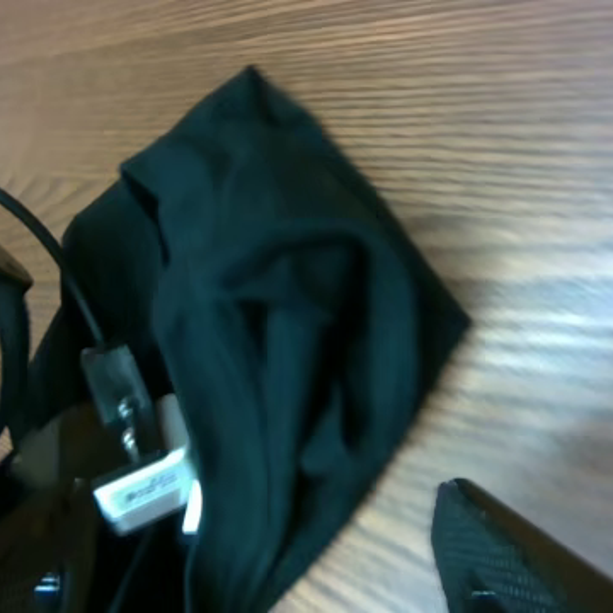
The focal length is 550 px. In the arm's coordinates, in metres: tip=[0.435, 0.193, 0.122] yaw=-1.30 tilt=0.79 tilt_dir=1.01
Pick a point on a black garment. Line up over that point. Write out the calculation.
Black garment: at (261, 281)
Going straight down, the gripper lands at: (466, 437)
Error right in the image ≈ -0.056 m
Error up in the image ≈ 0.055 m
Image right, in the arm's axes = (cos(yaw), sin(yaw)) = (cos(-1.30), sin(-1.30)) = (0.267, -0.964)
Image up, in the arm's axes = (-sin(yaw), cos(yaw)) = (0.964, 0.267)
Move = error right × image right + error up × image up = -0.056 × (0.267, -0.964) + 0.055 × (0.964, 0.267) = (0.038, 0.069) m
Target = tip + move = (0.435, 0.193) + (0.038, 0.069) = (0.473, 0.262) m
Distance to move = √(0.038² + 0.069²) = 0.079 m
Lined up before the move (within 0.02 m)? 0.079 ≥ 0.02, so no
